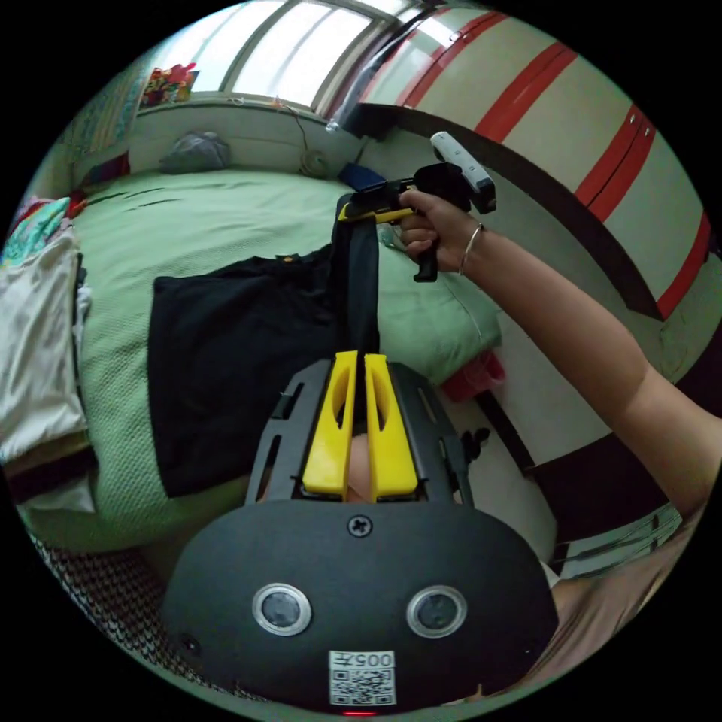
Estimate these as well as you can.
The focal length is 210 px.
Point <272, 248> and point <480, 368>: which of them is farther from the lens? Answer: point <480, 368>
distance camera point <483, 395> Answer: 5.4 feet
Estimate the distance between the camera and point <519, 377>. Answer: 4.5 feet
Work out how far point <235, 301> is from point <480, 368>. Answer: 4.6 feet
how much further back is point <502, 406> compared to point <235, 301> Answer: 3.7 feet
